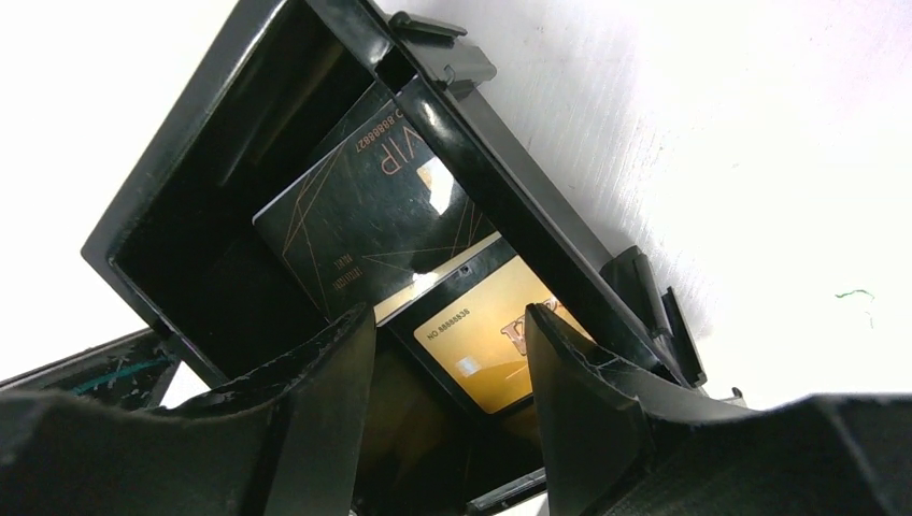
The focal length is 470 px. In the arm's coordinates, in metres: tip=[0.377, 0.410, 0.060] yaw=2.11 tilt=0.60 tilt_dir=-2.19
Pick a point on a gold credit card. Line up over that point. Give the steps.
Gold credit card: at (488, 343)
Where the gripper would land: (465, 285)
Error right in the picture ≈ 0.009 m
Error up in the picture ≈ -0.025 m
Picture right, in the arm's axes = (cos(yaw), sin(yaw)) = (cos(2.11), sin(2.11)) = (-0.513, 0.858)
Picture up, in the arm's axes = (-sin(yaw), cos(yaw)) = (-0.858, -0.513)
Move = error right × picture right + error up × picture up = 0.009 × (-0.513, 0.858) + (-0.025) × (-0.858, -0.513) = (0.017, 0.021) m
New position = tip + move = (0.377, 0.410) + (0.017, 0.021) = (0.394, 0.431) m
Distance to move = √(0.017² + 0.021²) = 0.027 m
Already lined up (within 0.02 m)? 0.027 ≥ 0.02, so no
